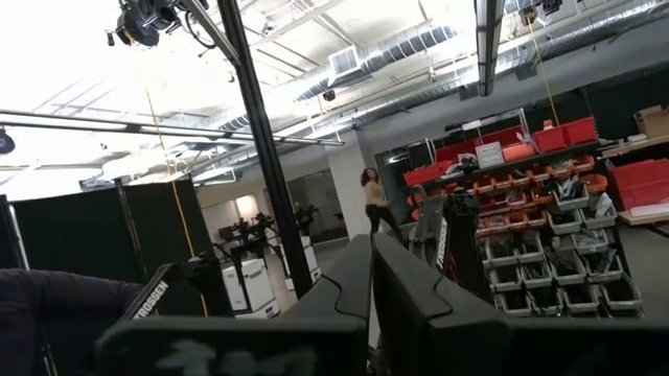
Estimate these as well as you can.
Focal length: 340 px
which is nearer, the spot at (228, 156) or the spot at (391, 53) spot at (391, 53)
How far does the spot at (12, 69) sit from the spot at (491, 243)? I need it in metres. 4.13
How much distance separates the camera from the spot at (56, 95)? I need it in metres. 3.37
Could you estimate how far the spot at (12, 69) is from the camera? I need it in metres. 2.93
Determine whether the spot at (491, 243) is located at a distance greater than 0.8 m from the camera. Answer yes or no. yes
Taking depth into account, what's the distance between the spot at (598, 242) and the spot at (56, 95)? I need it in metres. 4.68
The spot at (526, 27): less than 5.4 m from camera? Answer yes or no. yes
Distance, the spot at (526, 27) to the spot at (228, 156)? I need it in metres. 4.23
